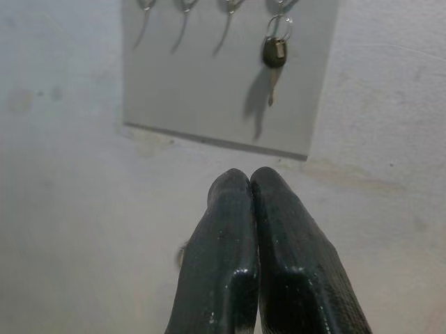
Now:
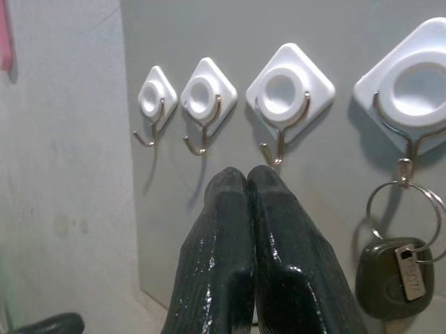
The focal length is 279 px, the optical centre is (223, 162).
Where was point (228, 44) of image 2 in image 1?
out of view
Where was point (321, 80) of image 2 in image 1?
out of view
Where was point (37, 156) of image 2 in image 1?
out of view
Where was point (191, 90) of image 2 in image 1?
out of view
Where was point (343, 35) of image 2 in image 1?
out of view
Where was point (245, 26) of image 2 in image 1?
out of view
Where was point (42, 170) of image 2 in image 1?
out of view
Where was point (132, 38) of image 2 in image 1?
out of view
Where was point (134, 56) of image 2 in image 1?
out of view
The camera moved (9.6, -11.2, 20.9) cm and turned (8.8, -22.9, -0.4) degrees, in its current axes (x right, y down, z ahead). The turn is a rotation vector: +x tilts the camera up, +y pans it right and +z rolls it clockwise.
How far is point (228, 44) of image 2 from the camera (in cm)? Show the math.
In image 1: out of view, so can't triangulate
Estimated depth ≈ 15.7 cm
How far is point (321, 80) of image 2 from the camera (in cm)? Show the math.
In image 1: out of view, so can't triangulate
Estimated depth ≈ 12.6 cm
